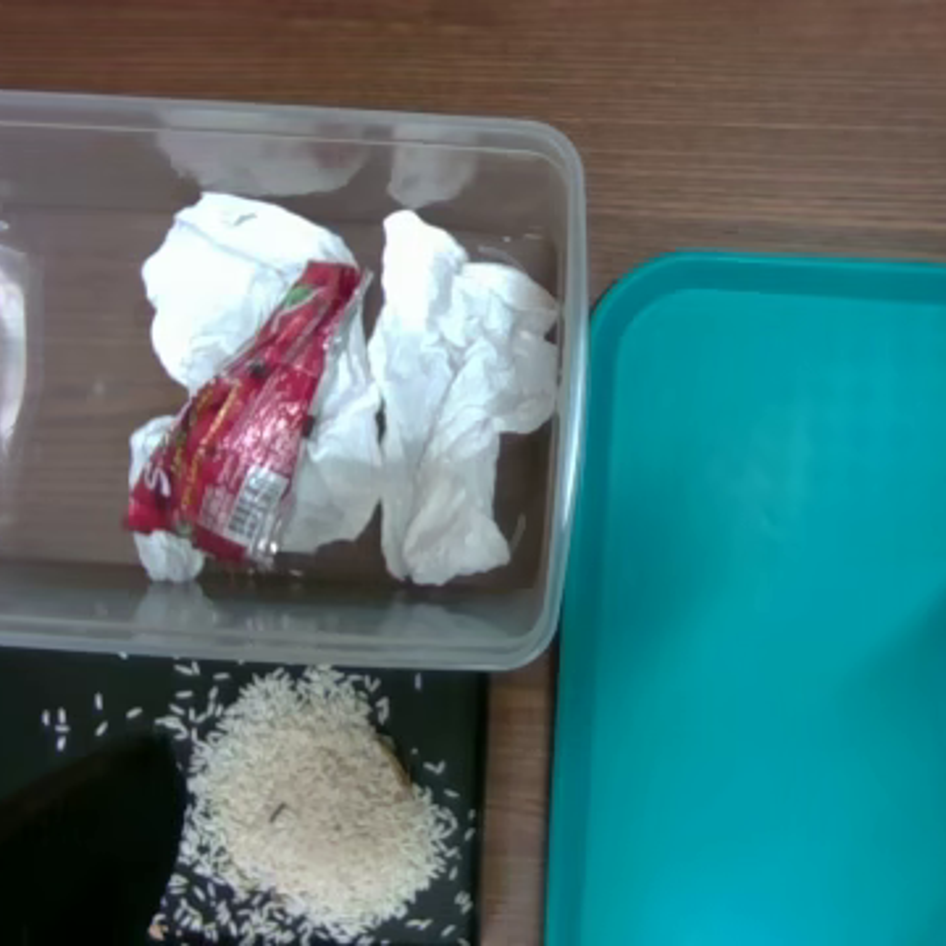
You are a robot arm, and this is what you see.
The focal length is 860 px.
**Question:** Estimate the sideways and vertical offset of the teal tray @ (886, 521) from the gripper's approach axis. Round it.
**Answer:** right: 13 cm, down: 11 cm

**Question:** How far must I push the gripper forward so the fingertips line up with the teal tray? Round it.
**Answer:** 26 cm

